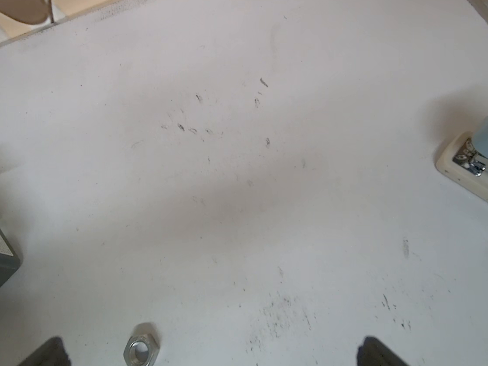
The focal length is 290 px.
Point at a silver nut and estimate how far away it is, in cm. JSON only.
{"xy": [143, 347], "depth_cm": 24.3}
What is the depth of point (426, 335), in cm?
21.2
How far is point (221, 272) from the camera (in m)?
0.253
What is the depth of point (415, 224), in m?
0.239
